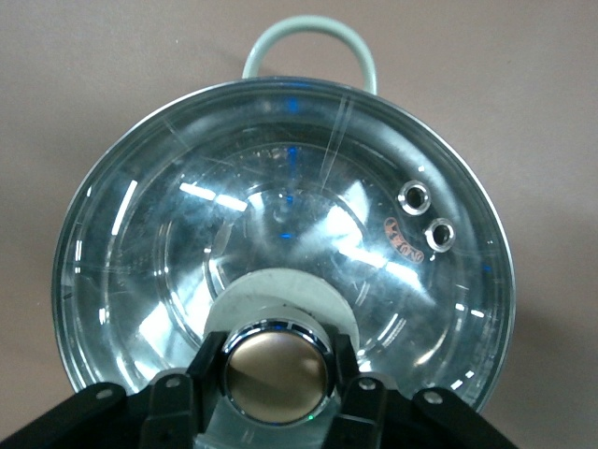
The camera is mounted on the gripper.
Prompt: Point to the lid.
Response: (280, 215)

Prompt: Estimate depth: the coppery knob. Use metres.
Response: 0.132 metres.

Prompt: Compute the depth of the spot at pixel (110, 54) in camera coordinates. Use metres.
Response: 0.293 metres.

